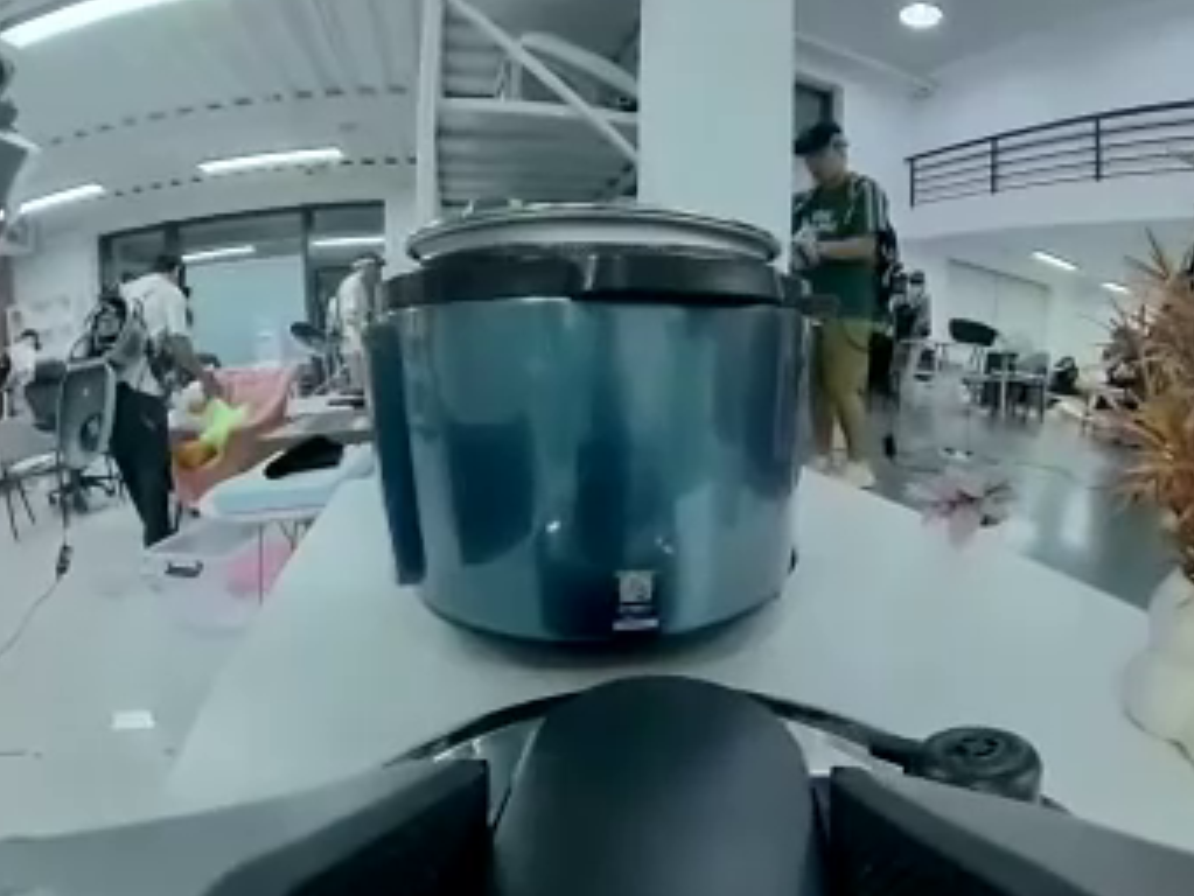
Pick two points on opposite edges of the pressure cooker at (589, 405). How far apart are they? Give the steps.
Actual span ≈ 18.9 cm
Edges: (582, 209), (599, 639)
Apparent span = √((599 − 582)² + (639 − 209)²) = 430 px
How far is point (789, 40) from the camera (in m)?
0.83
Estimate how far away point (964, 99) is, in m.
5.19
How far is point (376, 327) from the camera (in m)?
0.22
